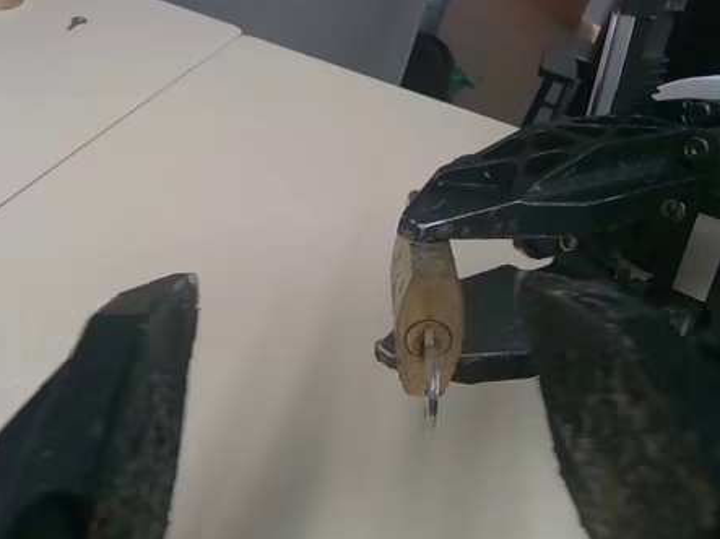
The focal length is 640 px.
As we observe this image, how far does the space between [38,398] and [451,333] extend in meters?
0.063

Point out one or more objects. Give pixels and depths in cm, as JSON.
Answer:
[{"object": "key", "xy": [431, 400], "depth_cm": 10.8}]

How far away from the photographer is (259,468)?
0.261m

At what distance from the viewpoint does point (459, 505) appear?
27.4cm

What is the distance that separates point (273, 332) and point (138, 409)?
0.815ft

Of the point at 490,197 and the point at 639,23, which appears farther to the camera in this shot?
the point at 639,23

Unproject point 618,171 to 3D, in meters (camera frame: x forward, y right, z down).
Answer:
(0.132, 0.051, -0.020)

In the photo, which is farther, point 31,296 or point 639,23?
point 31,296

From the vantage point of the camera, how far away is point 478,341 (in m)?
0.127

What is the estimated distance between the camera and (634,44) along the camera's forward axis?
0.152 meters

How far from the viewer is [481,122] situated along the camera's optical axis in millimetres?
574

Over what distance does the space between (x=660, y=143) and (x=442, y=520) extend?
7.25 inches

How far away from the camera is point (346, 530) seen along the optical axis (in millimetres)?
253

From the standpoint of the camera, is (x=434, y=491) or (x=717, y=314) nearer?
(x=717, y=314)

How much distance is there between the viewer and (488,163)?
0.386ft

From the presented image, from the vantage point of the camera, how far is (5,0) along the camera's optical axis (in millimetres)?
496

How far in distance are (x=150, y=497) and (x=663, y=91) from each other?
150 mm

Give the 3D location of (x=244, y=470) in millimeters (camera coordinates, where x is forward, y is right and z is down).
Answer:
(259, -47, 81)
